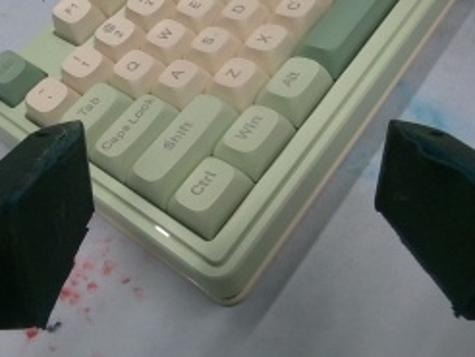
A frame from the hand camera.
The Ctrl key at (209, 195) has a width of 0.7 in.
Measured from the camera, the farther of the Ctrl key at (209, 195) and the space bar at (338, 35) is the space bar.
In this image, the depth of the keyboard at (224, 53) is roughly 6.0 in.
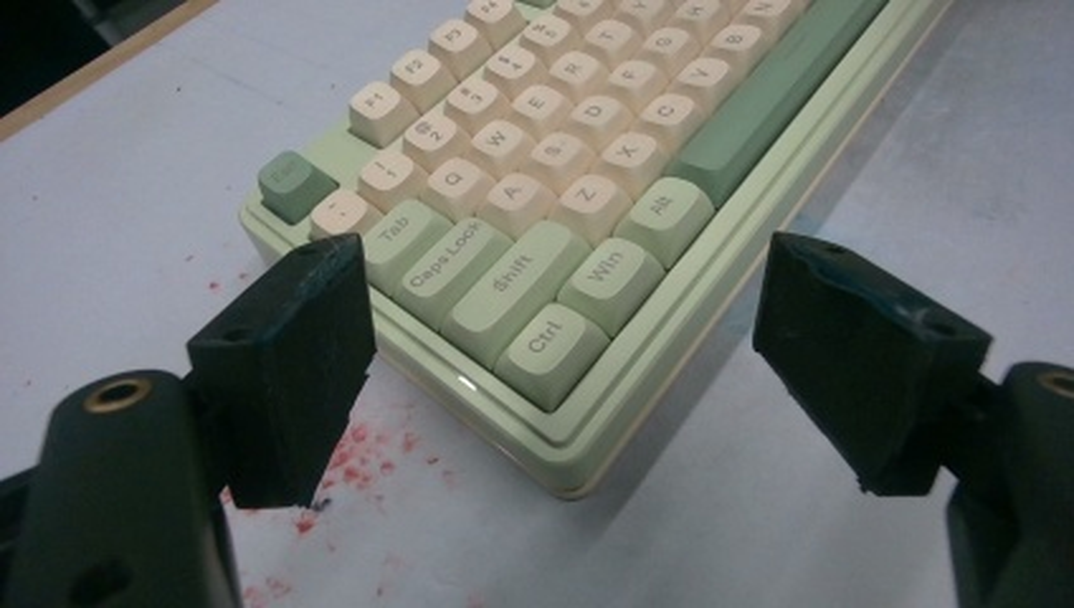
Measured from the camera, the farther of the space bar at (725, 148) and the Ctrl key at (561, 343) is the space bar.
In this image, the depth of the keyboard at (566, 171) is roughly 6.1 in.
